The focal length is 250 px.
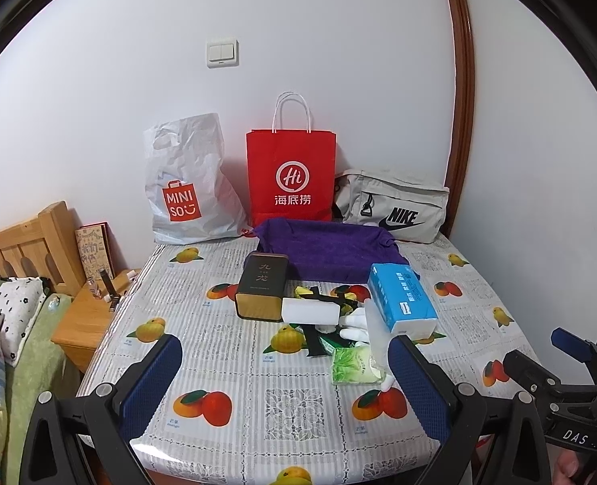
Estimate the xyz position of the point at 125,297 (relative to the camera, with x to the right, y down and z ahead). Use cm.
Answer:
(-37.5, 11.0, 42.9)

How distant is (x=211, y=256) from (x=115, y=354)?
32.6 cm

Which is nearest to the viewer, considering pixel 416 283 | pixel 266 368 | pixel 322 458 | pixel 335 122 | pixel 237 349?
pixel 322 458

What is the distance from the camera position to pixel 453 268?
23.01 inches

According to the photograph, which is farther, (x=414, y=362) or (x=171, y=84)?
(x=171, y=84)

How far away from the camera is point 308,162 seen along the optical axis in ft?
2.02

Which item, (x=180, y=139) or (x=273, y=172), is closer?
(x=180, y=139)

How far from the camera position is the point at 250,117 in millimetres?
643

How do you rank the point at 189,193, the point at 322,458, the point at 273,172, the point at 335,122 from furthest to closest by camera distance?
the point at 335,122, the point at 273,172, the point at 189,193, the point at 322,458

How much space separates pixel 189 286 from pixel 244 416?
303 millimetres

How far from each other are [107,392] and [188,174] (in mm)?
528

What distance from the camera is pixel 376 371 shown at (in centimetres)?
29.6

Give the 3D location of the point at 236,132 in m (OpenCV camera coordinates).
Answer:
(-0.177, -0.327, 0.657)

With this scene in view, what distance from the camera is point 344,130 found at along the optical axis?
27.60 inches

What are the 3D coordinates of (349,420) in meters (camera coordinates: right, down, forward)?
(0.071, 0.231, 0.257)

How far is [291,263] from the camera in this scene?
49.8 cm

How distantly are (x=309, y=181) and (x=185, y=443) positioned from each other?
62.1cm

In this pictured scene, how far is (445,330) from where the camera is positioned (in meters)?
0.40

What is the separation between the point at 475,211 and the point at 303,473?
90.8cm

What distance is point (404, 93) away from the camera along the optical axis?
0.65 metres

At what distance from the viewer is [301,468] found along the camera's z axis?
0.20 metres

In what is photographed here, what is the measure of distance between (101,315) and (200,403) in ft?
1.91

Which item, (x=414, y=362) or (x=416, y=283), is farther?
(x=416, y=283)
